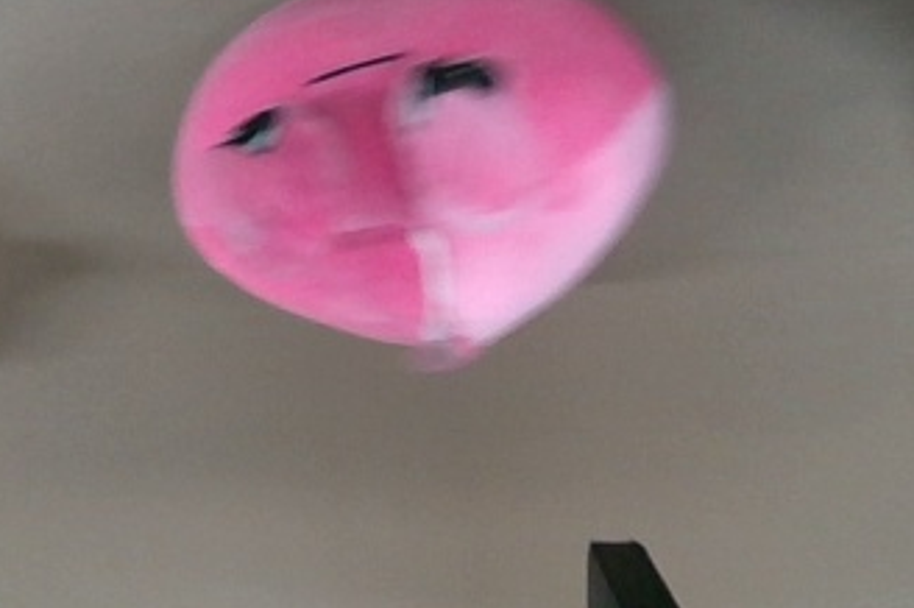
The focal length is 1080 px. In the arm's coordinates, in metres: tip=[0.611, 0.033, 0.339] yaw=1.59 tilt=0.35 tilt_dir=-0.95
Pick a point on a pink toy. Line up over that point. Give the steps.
Pink toy: pixel (422, 146)
Going straight down, the gripper lands at: (468, 201)
Gap right in the picture ≈ -0.013 m
Gap up in the picture ≈ 0.017 m
Picture right, in the arm's axes = (cos(yaw), sin(yaw)) = (cos(1.59), sin(1.59)) = (-0.019, 1.000)
Picture up, in the arm's axes = (-sin(yaw), cos(yaw)) = (-1.000, -0.019)
Move = gap right × picture right + gap up × picture up = -0.013 × (-0.019, 1.000) + 0.017 × (-1.000, -0.019) = (-0.017, -0.013) m
New position = tip + move = (0.611, 0.033) + (-0.017, -0.013) = (0.594, 0.020) m
Distance to move = √((-0.017)² + (-0.013)²) = 0.021 m
Lined up before the move (within 0.02 m)? 0.021 ≥ 0.02, so no
